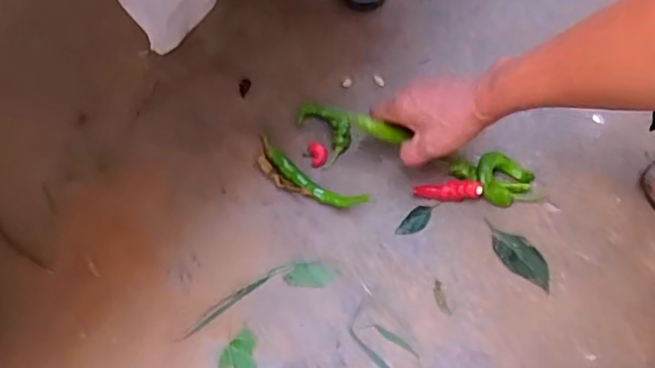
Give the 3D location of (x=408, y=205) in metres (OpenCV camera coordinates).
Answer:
(0.081, 0.021, 0.591)

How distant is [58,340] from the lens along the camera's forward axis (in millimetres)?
508

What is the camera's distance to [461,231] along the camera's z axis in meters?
0.577

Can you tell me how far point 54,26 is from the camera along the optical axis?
675mm

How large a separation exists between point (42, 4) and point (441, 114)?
482 millimetres

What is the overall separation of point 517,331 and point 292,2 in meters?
0.448

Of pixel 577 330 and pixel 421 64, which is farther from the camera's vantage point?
pixel 421 64

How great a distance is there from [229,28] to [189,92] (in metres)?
0.092

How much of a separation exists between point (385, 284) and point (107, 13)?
44.7 centimetres

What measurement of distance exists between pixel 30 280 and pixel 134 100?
21.1 cm

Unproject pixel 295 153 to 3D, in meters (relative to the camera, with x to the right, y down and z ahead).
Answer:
(-0.033, -0.031, 0.615)

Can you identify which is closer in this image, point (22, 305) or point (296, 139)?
point (22, 305)

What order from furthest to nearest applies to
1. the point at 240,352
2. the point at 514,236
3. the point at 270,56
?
1. the point at 270,56
2. the point at 514,236
3. the point at 240,352

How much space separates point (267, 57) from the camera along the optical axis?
66.0 cm

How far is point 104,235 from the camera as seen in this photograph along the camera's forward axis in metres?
0.560

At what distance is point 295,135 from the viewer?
0.622m

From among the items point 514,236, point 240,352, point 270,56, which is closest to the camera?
point 240,352

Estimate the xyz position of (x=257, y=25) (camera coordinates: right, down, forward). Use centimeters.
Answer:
(-8.1, -18.2, 67.8)

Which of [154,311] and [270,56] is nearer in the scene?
[154,311]

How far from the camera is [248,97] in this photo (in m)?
0.640

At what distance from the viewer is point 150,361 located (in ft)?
1.662

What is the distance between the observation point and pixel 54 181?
1.912 feet

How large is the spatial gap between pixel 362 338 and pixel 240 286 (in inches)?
4.76
